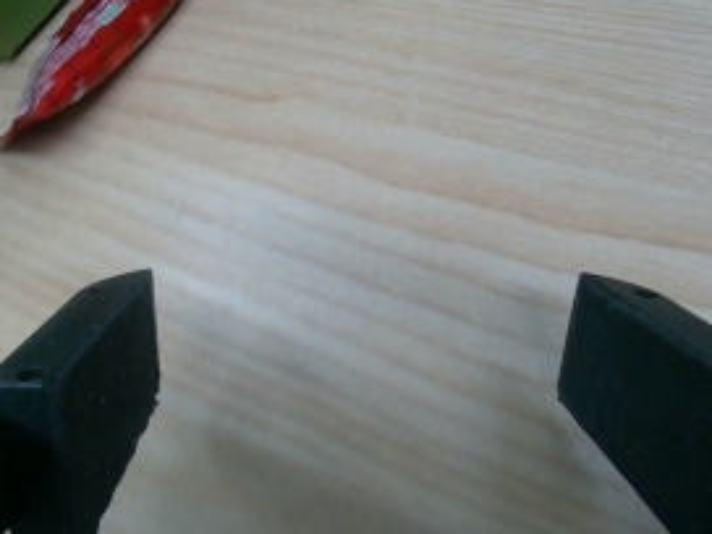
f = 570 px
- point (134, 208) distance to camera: 14 cm
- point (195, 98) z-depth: 16 cm
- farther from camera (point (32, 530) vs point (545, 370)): point (545, 370)
